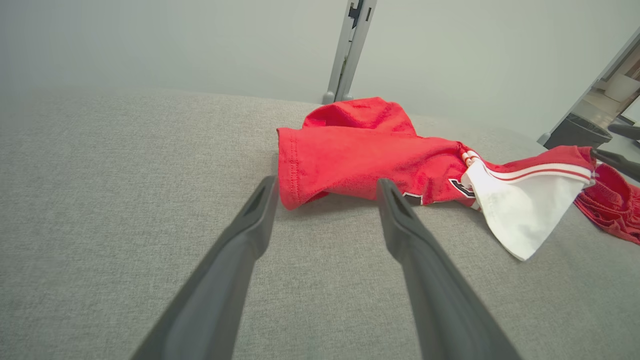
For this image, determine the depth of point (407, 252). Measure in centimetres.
I'd estimate 7.5 cm.
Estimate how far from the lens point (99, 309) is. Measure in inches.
About 6.3 in.
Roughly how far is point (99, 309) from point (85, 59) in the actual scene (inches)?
Close to 30.4 in.
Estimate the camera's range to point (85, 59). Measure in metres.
Close to 0.621 m.
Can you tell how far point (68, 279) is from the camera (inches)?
Point (68, 279) sits about 6.6 in away.
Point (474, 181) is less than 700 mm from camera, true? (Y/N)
Y
